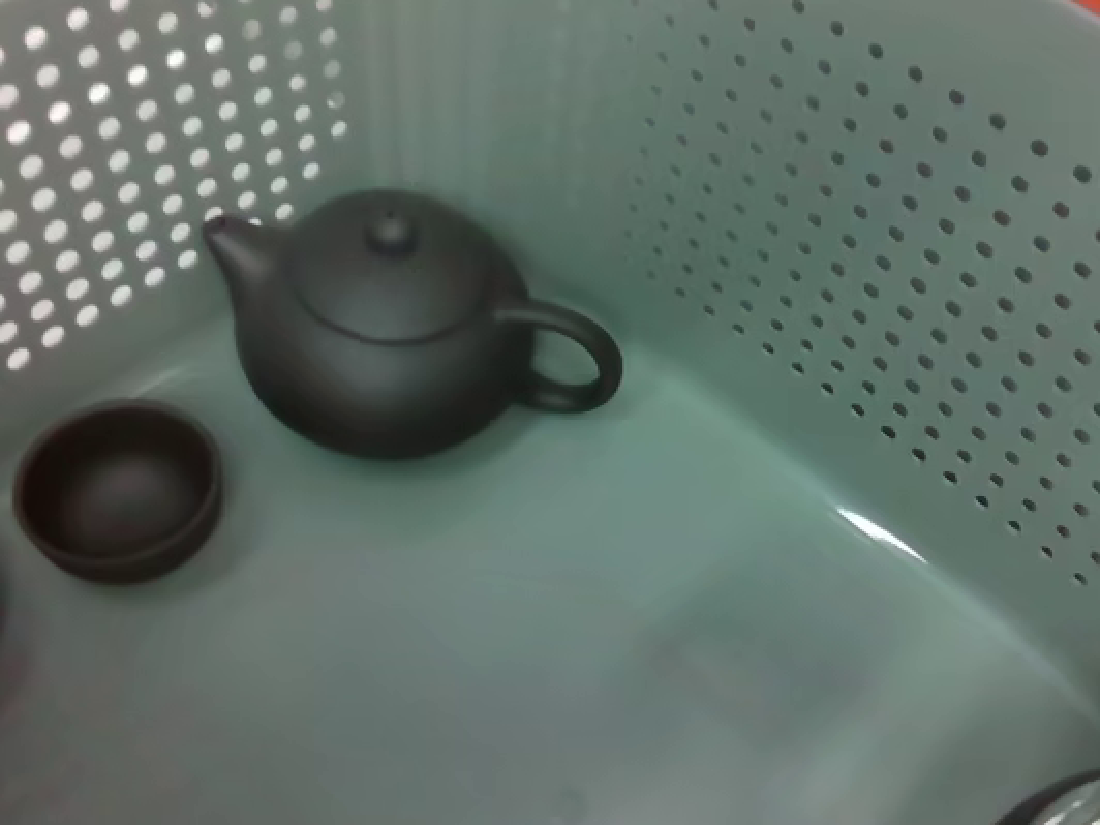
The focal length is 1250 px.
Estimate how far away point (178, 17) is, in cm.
29.7
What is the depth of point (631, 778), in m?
0.312
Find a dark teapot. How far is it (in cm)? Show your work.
Pixel: (387, 321)
Edges: (384, 191), (453, 444)
Size in the image = sqrt((453 - 384)**2 + (444 - 191)**2) = 262 px
Real size ~ 7.1 cm
Distance = focal length * real size / size in the image = 1250 * 7.1 / 262 = 33.9 cm
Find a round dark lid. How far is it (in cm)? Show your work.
Pixel: (383, 263)
Edges: (286, 265), (491, 265)
Size in the image = 491 - 286 = 205 px
Real size ~ 5.4 cm
Distance = focal length * real size / size in the image = 1250 * 5.4 / 205 = 32.9 cm
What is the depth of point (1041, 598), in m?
0.338
